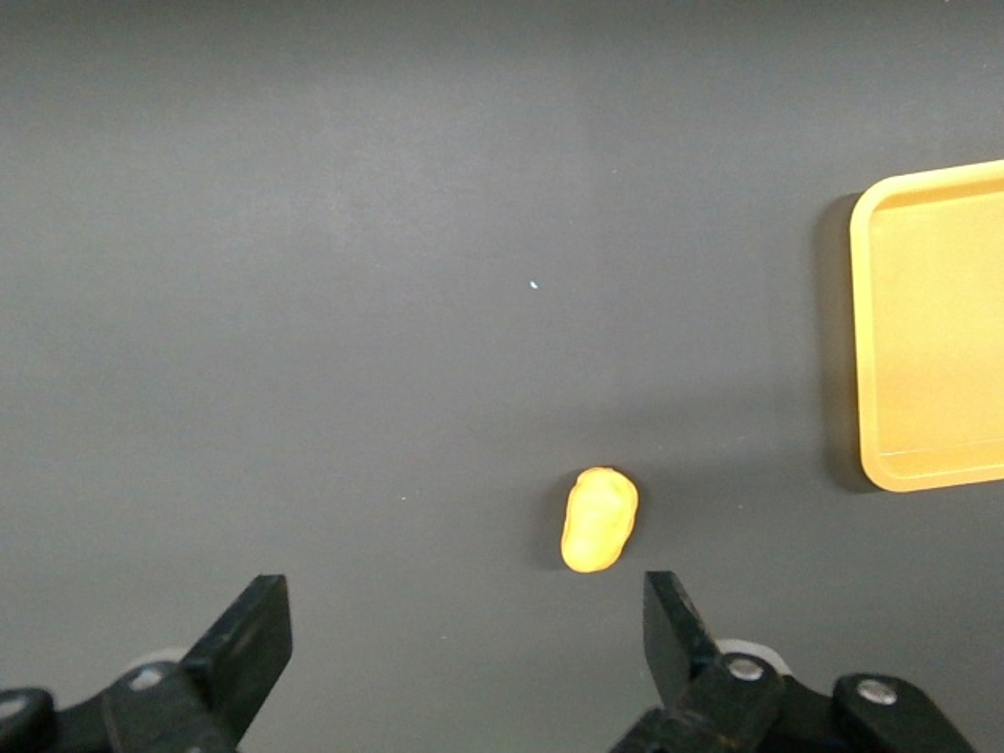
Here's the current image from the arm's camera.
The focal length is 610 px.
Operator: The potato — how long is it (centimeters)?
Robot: about 9.3 cm
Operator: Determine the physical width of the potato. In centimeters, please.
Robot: about 6.0 cm
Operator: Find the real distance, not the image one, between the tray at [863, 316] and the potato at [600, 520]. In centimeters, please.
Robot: about 27.7 cm
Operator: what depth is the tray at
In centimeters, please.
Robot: about 50.1 cm
